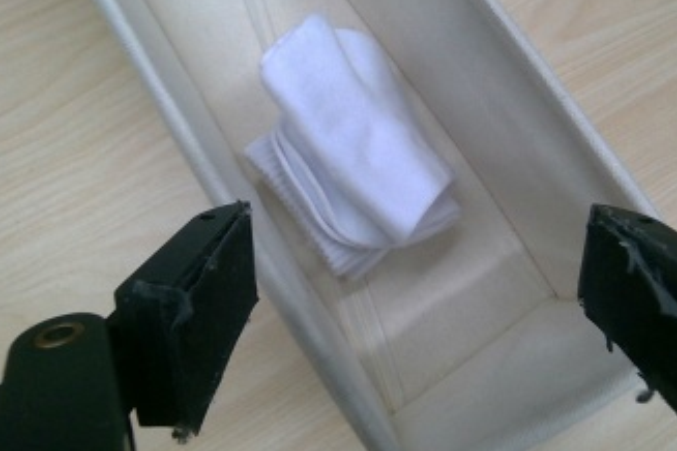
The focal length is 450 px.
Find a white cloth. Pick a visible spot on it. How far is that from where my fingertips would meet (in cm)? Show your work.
Where the fingertips would meet: pixel (419, 215), depth: about 11.2 cm
White cloth: pixel (352, 170), depth: about 17.0 cm
Forward = object depth - fingertip depth = 17.0 - 11.2 = 5.8 cm
Right of the fingertips: about -2.0 cm
Down from the fingertips: about -1.6 cm
Distance = sqrt(forward^2 + right^2 + down^2) = sqrt(5.8^2 + (-2.0)^2 + (-1.6)^2) = 6.3 cm
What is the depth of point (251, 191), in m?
0.22
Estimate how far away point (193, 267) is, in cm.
7.1
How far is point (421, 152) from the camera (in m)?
0.18
